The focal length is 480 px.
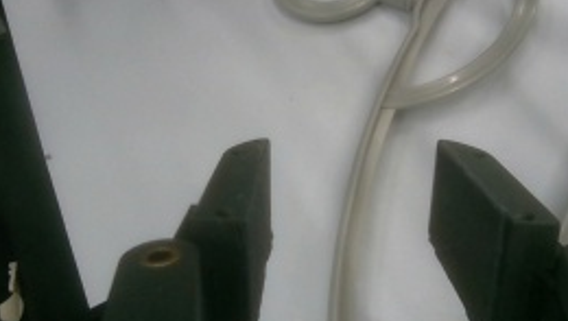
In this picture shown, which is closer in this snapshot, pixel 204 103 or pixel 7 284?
pixel 204 103

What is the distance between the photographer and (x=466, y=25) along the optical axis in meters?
0.224

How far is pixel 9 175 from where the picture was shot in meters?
0.299

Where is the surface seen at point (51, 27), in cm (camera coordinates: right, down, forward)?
(-13.1, -7.6, 27.2)

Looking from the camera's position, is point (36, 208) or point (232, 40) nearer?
point (232, 40)

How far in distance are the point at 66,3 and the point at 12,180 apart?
0.112m

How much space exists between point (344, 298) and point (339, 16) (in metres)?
0.136

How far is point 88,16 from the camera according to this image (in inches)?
10.65

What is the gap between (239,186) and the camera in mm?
88

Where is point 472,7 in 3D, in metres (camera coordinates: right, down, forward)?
(0.093, -0.076, 0.227)

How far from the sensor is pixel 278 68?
0.768 ft

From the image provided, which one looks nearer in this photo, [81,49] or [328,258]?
[328,258]

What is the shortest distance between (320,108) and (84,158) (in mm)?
116

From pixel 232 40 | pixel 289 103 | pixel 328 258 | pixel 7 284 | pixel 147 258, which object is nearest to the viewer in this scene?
pixel 147 258

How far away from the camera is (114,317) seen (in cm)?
6.0

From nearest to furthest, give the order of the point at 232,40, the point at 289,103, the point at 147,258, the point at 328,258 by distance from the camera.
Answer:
the point at 147,258, the point at 328,258, the point at 289,103, the point at 232,40

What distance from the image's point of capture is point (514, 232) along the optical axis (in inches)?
2.74

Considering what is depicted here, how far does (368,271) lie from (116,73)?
163 millimetres

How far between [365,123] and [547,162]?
78mm

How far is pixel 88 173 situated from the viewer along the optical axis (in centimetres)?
23.1

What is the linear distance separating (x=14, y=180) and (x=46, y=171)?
75 mm

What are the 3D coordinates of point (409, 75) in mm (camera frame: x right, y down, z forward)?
(59, -40, 220)

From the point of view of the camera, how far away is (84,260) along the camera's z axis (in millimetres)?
214
